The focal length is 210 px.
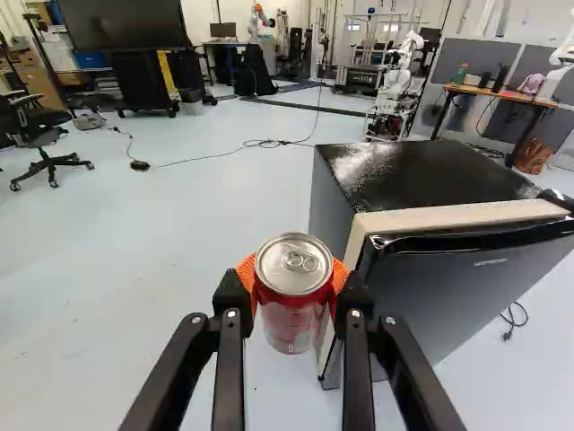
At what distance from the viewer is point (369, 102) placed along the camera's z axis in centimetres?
471.2

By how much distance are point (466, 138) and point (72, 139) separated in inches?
212.67

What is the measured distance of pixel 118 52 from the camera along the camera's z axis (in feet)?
9.86

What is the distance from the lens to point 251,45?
4566 mm

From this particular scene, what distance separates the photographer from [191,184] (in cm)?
195.1

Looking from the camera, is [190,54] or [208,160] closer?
[208,160]

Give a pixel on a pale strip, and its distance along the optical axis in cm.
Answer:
[457, 216], 38.7 cm

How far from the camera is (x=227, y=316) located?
12.3cm

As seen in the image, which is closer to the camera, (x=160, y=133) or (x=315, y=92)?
(x=160, y=133)

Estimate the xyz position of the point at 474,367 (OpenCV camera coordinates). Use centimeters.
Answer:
(77.7, 61.2, 91.9)

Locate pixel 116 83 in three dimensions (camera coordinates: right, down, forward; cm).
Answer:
(-349.5, -277.3, 401.5)

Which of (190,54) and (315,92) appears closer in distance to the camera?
(190,54)

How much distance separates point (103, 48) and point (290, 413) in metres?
4.72

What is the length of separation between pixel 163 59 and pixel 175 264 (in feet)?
14.74

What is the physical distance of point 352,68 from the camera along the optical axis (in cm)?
522.8

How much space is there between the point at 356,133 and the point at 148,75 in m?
3.35

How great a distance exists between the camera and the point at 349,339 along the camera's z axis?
0.11m

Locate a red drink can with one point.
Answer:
(293, 292)

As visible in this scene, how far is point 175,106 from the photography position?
3.73m
